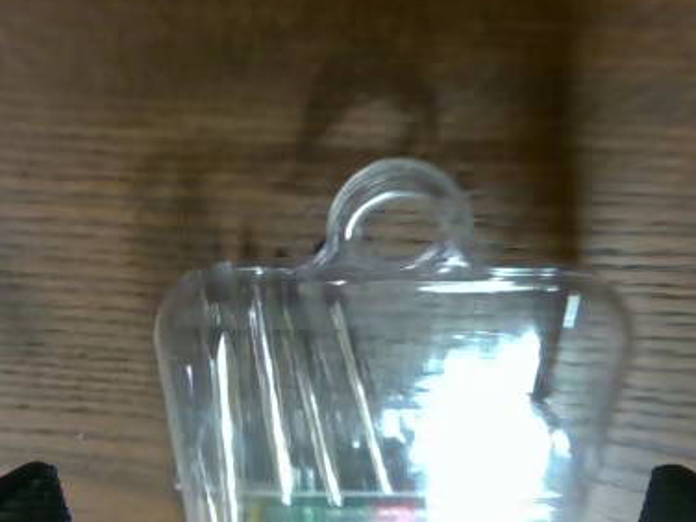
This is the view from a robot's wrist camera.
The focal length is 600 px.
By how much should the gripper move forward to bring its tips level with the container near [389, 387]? 0.023 m
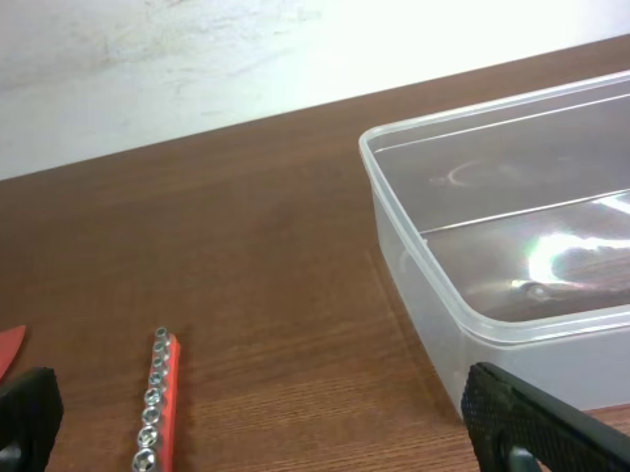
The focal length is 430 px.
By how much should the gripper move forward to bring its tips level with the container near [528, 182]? 0.240 m
